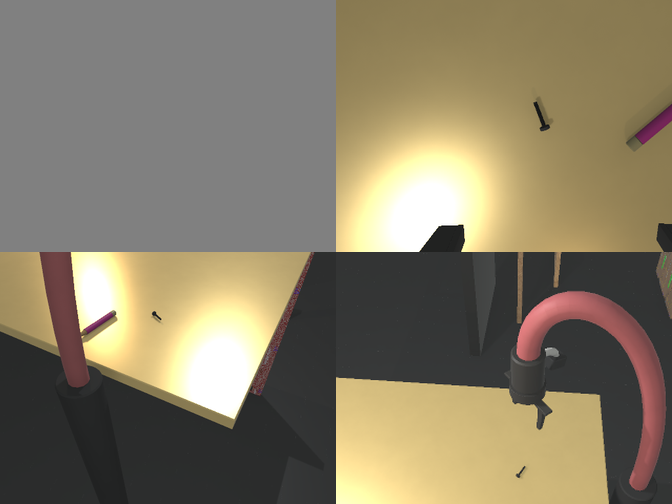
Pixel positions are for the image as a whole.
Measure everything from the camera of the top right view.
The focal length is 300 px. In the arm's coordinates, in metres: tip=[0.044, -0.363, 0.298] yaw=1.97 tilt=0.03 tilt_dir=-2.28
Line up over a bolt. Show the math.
Bolt: at (541, 118)
Going straight down, the gripper lands at: (546, 110)
Error right in the image ≈ -0.005 m
Error up in the image ≈ -0.008 m
Image right, in the arm's axes = (cos(yaw), sin(yaw)) = (cos(1.97), sin(1.97)) = (-0.389, 0.921)
Image up, in the arm's axes = (-sin(yaw), cos(yaw)) = (-0.921, -0.389)
Move = error right * image right + error up * image up = -0.005 * (-0.389, 0.921) + (-0.008) * (-0.921, -0.389) = (0.009, -0.001) m
Goal = tip + move = (0.044, -0.363) + (0.009, -0.001) = (0.053, -0.364) m
Distance to move = sqrt(0.009^2 + (-0.001)^2) = 0.009 m
Already lined up (within 0.02 m)? 0.009 < 0.02, so yes
